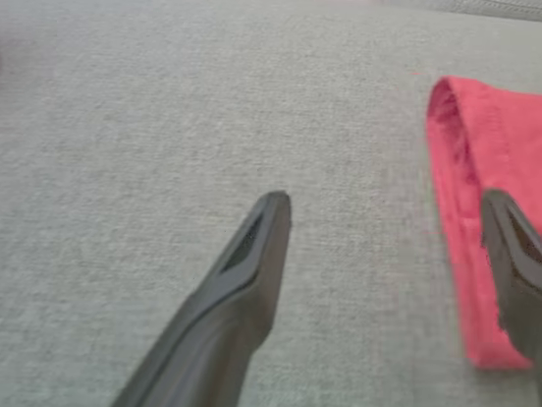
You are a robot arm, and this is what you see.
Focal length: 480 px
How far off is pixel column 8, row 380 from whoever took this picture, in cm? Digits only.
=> 15
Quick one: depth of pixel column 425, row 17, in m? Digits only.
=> 0.33
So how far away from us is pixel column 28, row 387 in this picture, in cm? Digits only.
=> 14
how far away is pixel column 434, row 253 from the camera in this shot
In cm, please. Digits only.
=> 16
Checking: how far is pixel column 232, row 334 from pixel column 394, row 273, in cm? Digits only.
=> 9
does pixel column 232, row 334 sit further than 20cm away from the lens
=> no
